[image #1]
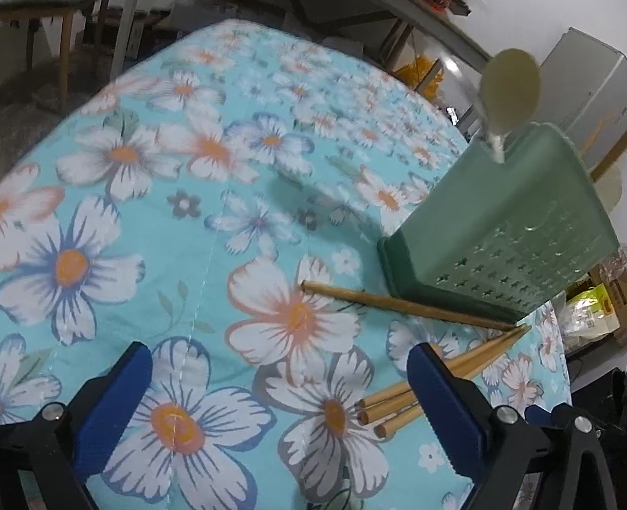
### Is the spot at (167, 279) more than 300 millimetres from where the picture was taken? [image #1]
Nope

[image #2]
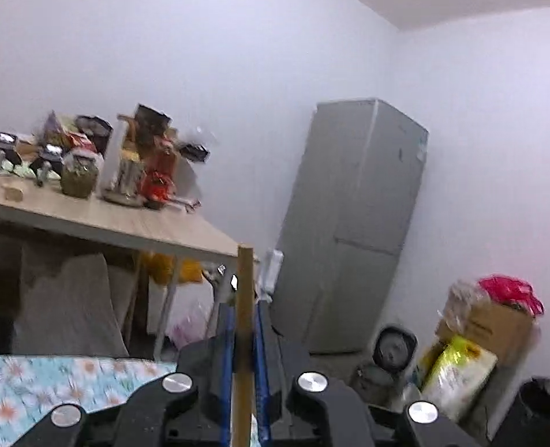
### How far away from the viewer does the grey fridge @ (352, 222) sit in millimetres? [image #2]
The grey fridge @ (352, 222) sits 2086 millimetres from the camera.

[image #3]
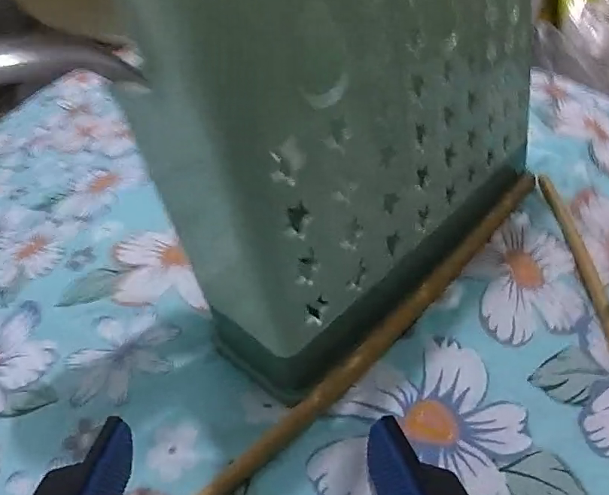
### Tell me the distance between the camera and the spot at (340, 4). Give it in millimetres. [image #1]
Seen from the camera, the spot at (340, 4) lies at a depth of 1312 millimetres.

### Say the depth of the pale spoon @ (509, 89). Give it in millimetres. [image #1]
By my estimate, the pale spoon @ (509, 89) is 153 millimetres from the camera.

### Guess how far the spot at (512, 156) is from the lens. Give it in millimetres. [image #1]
From the lens, the spot at (512, 156) is about 134 millimetres away.

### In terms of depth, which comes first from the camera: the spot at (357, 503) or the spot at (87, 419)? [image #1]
Comparing the spot at (357, 503) with the spot at (87, 419), the nearer to the camera is the spot at (87, 419).

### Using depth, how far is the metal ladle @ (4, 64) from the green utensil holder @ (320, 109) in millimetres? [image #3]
A string stretched from the metal ladle @ (4, 64) to the green utensil holder @ (320, 109) would measure 82 millimetres.

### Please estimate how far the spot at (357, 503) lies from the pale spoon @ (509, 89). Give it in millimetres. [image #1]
The distance of the spot at (357, 503) from the pale spoon @ (509, 89) is about 238 millimetres.

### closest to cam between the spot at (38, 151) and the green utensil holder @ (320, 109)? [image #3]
For the spot at (38, 151) versus the green utensil holder @ (320, 109), closer to the camera is the green utensil holder @ (320, 109).

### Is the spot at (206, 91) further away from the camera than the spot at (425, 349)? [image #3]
Nope

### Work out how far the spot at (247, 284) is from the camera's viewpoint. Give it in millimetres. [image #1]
The camera's distance to the spot at (247, 284) comes out to 145 millimetres.

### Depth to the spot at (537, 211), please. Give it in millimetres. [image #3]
The camera's distance to the spot at (537, 211) comes out to 204 millimetres.

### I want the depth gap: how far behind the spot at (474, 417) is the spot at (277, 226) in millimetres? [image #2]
The spot at (277, 226) is more remote from the camera than the spot at (474, 417) by 953 millimetres.

